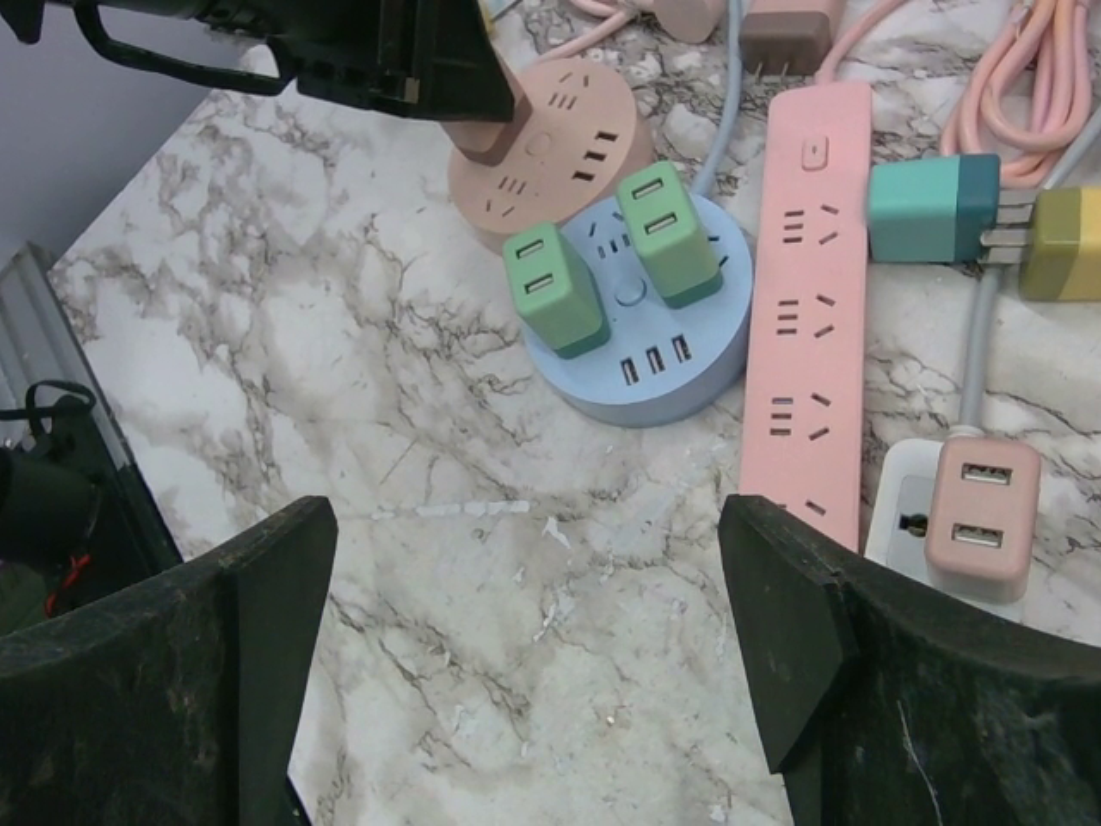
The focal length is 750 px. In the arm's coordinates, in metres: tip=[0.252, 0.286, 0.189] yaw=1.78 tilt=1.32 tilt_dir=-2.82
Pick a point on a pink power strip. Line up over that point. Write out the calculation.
Pink power strip: at (807, 310)
Where the gripper would land: (717, 627)
Offset right in the image ~ 0.054 m
Offset up in the image ~ 0.114 m
Image right, in the arm's axes = (cos(yaw), sin(yaw)) = (cos(1.78), sin(1.78)) = (-0.208, 0.978)
Image up, in the arm's axes = (-sin(yaw), cos(yaw)) = (-0.978, -0.208)
Move = offset right * image right + offset up * image up = 0.054 * (-0.208, 0.978) + 0.114 * (-0.978, -0.208) = (-0.123, 0.029) m
Goal = tip + move = (0.252, 0.286) + (-0.123, 0.029) = (0.129, 0.315) m
Length of the move = sqrt((-0.123)**2 + 0.029**2) = 0.126 m
Already lined up (within 0.02 m)? 0.126 >= 0.02, so no
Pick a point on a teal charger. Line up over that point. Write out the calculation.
Teal charger: at (929, 193)
Where the gripper would land: (717, 627)
Offset right in the image ~ 0.104 m
Offset up in the image ~ 0.145 m
Image right, in the arm's axes = (cos(yaw), sin(yaw)) = (cos(1.78), sin(1.78)) = (-0.208, 0.978)
Image up, in the arm's axes = (-sin(yaw), cos(yaw)) = (-0.978, -0.208)
Move = offset right * image right + offset up * image up = 0.104 * (-0.208, 0.978) + 0.145 * (-0.978, -0.208) = (-0.163, 0.072) m
Goal = tip + move = (0.252, 0.286) + (-0.163, 0.072) = (0.089, 0.358) m
Length of the move = sqrt((-0.163)**2 + 0.072**2) = 0.178 m
Already lined up (within 0.02 m)? 0.178 >= 0.02, so no
